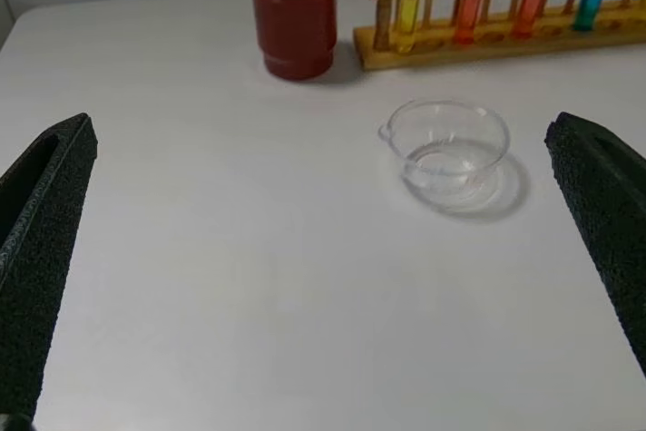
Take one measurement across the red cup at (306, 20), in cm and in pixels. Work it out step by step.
True size ≈ 7.2 cm
Opposite edges: (256, 20), (335, 20)
Apparent size = 335 − 256 = 79 px
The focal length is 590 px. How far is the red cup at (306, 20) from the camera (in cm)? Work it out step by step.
Depth = focal length × true size ÷ apparent size = 590 × 7.2 ÷ 79 = 53.8 cm
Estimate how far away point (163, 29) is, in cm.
66.6
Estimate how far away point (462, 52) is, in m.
0.56
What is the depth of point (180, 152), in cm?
50.1
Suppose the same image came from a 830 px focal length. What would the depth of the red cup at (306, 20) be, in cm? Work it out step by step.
Depth = focal length × true size ÷ apparent size = 830 × 7.2 ÷ 79 = 75.6 cm
